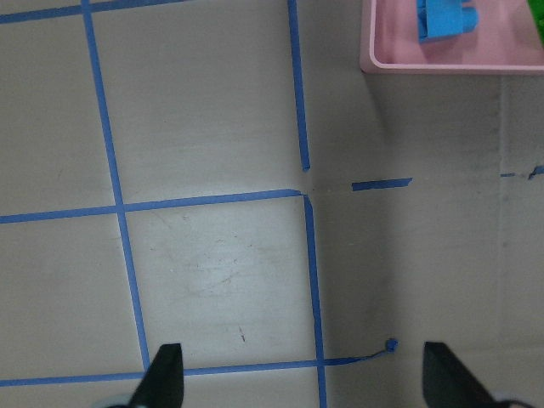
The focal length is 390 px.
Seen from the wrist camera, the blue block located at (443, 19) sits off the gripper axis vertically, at 22.9 cm up.
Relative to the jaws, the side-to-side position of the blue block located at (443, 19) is 16.9 cm right.
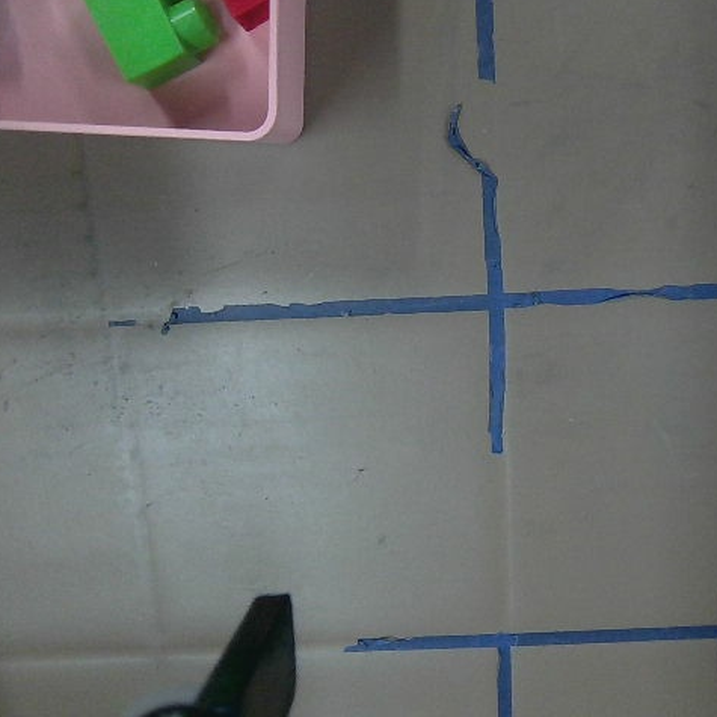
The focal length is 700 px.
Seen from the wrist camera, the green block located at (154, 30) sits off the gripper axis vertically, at 21.6 cm up.
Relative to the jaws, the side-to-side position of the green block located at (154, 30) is 17.7 cm left.
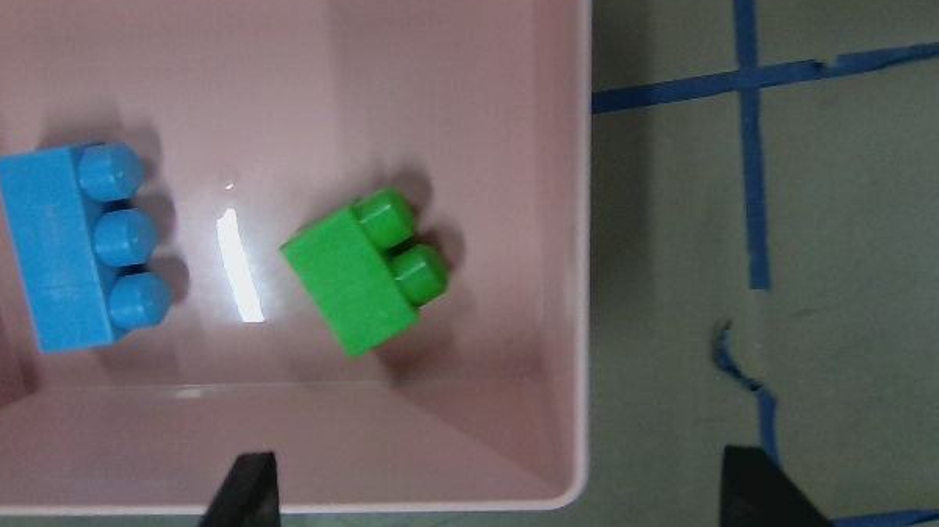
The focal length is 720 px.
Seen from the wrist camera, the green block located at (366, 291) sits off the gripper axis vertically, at 0.3 cm up.
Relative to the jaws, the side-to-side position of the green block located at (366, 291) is 4.7 cm left.
